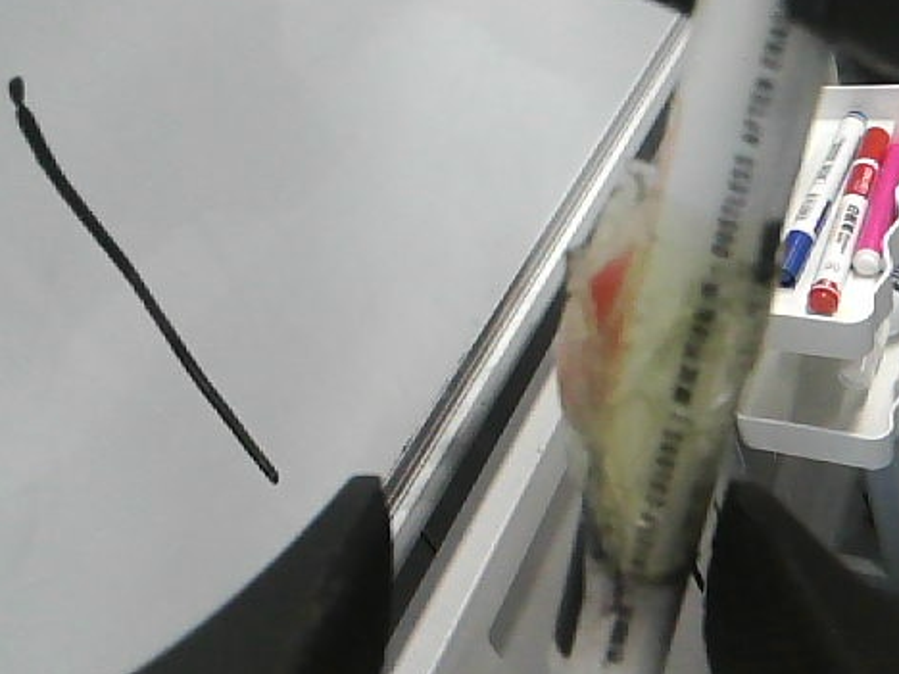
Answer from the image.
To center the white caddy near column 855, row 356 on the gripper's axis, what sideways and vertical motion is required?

right: 14.6 centimeters, then down: 11.9 centimeters

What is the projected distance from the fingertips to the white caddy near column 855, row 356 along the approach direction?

about 30.2 centimeters

